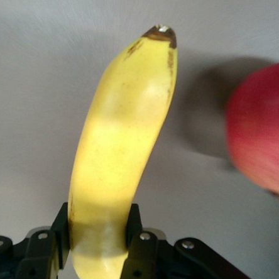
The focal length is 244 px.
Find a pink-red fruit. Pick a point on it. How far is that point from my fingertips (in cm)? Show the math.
Where the fingertips would meet: pixel (99, 225), depth ≈ 16.4 cm
Pink-red fruit: pixel (273, 143), depth ≈ 12.3 cm
Forward = object depth - fingertip depth = 12.3 - 16.4 = -4.1 cm
Right of the fingertips ≈ 9.1 cm
Down from the fingertips ≈ -5.7 cm
Straight-line distance = sqrt(forward^2 + right^2 + down^2) = sqrt((-4.1)^2 + 9.1^2 + (-5.7)^2) = 11.5 cm
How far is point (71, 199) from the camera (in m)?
0.132
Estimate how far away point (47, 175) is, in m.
0.228
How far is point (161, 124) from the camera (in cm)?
11.8
